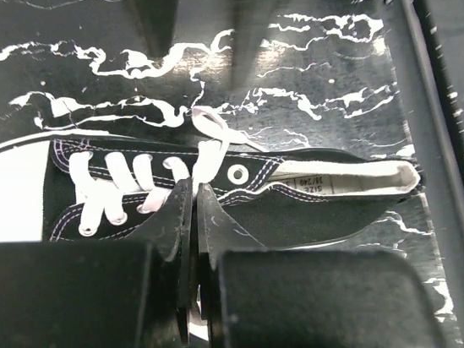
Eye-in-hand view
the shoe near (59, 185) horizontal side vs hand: left
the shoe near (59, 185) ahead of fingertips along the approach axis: 0.016 metres
